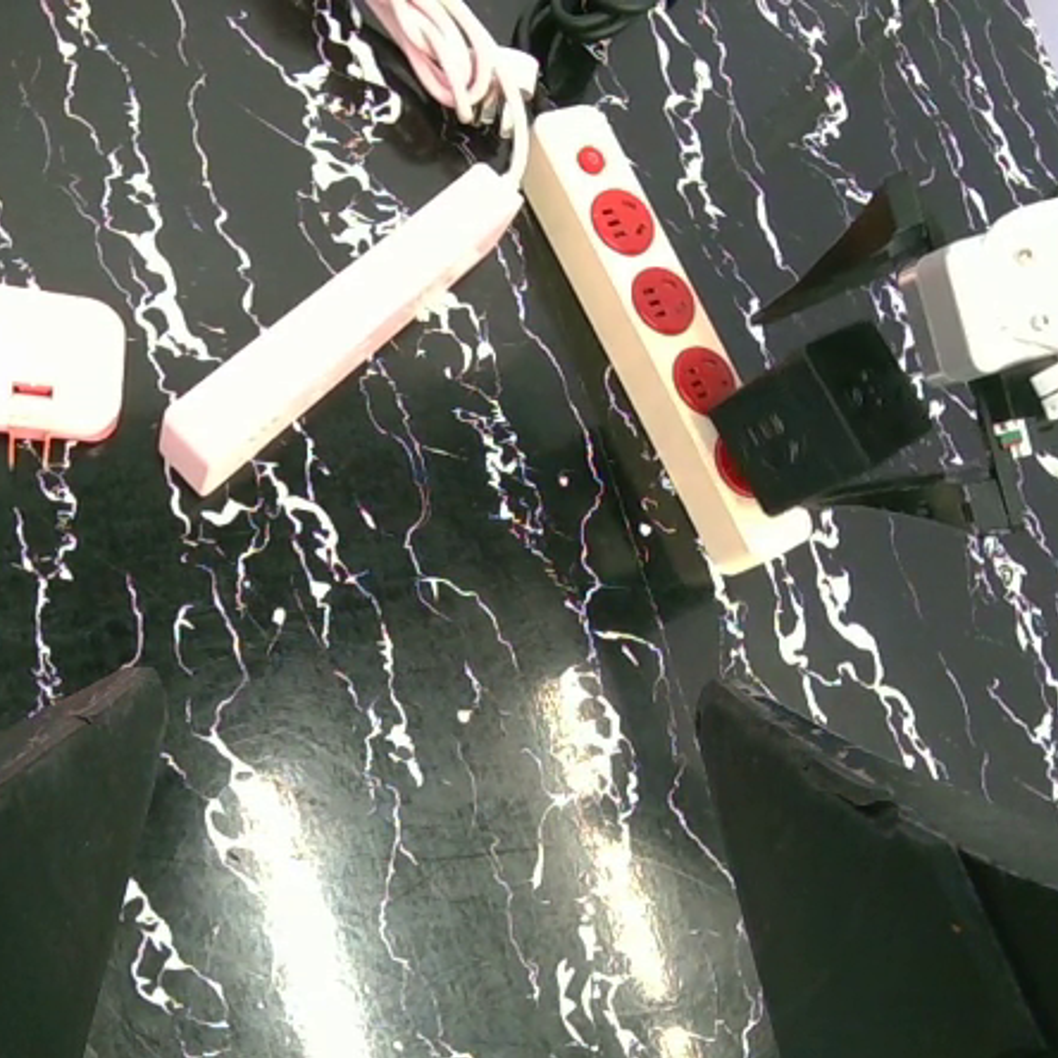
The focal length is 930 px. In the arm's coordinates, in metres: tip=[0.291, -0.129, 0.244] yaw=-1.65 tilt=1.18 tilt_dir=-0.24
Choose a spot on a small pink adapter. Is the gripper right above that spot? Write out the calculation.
Small pink adapter: at (29, 368)
Spot straight below the gripper: (213, 786)
Gap right in the image ~ -0.084 m
Gap up in the image ~ 0.152 m
Image right, in the arm's axes = (cos(yaw), sin(yaw)) = (cos(-1.65), sin(-1.65)) = (-0.079, -0.997)
Image up, in the arm's axes = (-sin(yaw), cos(yaw)) = (0.997, -0.079)
Move = gap right * image right + gap up * image up = -0.084 * (-0.079, -0.997) + 0.152 * (0.997, -0.079) = (0.158, 0.072) m
Goal = tip + move = (0.291, -0.129) + (0.158, 0.072) = (0.449, -0.057) m
Length of the move = sqrt(0.158**2 + 0.072**2) = 0.174 m
Lined up (within 0.02 m)? 0.174 >= 0.02, so no
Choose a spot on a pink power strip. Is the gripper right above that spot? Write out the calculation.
Pink power strip: at (215, 427)
Spot straight below the gripper: (213, 786)
Gap right in the image ~ -0.016 m
Gap up in the image ~ 0.128 m
Image right, in the arm's axes = (cos(yaw), sin(yaw)) = (cos(-1.65), sin(-1.65)) = (-0.079, -0.997)
Image up, in the arm's axes = (-sin(yaw), cos(yaw)) = (0.997, -0.079)
Move = gap right * image right + gap up * image up = -0.016 * (-0.079, -0.997) + 0.128 * (0.997, -0.079) = (0.129, 0.006) m
Goal = tip + move = (0.291, -0.129) + (0.129, 0.006) = (0.420, -0.123) m
Length of the move = sqrt(0.129**2 + 0.006**2) = 0.129 m
Lined up (within 0.02 m)? 0.129 >= 0.02, so no
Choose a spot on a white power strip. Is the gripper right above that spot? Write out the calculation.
White power strip: at (587, 196)
Spot straight below the gripper: (213, 786)
Gap right in the image ~ 0.154 m
Gap up in the image ~ 0.289 m
Image right, in the arm's axes = (cos(yaw), sin(yaw)) = (cos(-1.65), sin(-1.65)) = (-0.079, -0.997)
Image up, in the arm's axes = (-sin(yaw), cos(yaw)) = (0.997, -0.079)
Move = gap right * image right + gap up * image up = 0.154 * (-0.079, -0.997) + 0.289 * (0.997, -0.079) = (0.276, -0.176) m
Goal = tip + move = (0.291, -0.129) + (0.276, -0.176) = (0.567, -0.305) m
Length of the move = sqrt(0.276**2 + (-0.176)**2) = 0.327 m
Lined up (within 0.02 m)? 0.327 >= 0.02, so no
